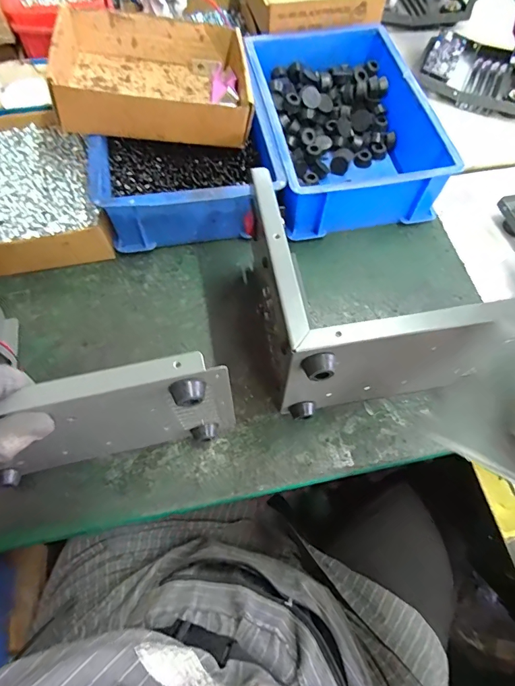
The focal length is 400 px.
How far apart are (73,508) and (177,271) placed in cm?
27.2

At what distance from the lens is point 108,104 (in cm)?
40.9

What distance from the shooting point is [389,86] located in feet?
1.826

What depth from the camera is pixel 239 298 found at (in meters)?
0.462

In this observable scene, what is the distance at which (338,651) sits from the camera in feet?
1.227

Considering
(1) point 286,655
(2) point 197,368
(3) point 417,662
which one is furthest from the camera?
(3) point 417,662

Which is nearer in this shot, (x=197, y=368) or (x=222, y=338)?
(x=197, y=368)

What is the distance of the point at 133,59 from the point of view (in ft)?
1.766

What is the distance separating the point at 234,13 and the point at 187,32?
24.1cm

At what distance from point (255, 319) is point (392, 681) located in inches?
15.39

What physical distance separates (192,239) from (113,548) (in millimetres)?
377

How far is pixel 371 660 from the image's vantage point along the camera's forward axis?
0.408 m

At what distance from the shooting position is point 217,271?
47.5 cm

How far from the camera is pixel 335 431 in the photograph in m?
0.395

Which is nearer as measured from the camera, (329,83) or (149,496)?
(149,496)

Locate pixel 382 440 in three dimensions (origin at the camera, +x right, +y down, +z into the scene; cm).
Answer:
(12.3, 9.6, 39.2)

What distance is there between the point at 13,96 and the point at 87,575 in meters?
0.676

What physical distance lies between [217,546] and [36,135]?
1.864 ft

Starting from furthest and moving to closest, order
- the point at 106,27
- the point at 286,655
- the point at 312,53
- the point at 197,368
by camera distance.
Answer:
1. the point at 312,53
2. the point at 106,27
3. the point at 286,655
4. the point at 197,368

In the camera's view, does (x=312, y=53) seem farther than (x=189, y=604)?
Yes

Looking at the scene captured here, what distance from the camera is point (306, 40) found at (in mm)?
568

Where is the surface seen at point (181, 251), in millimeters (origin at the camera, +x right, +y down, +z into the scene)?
(-93, -112, 487)

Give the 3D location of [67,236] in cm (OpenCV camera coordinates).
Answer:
(-20.9, -11.7, 43.6)
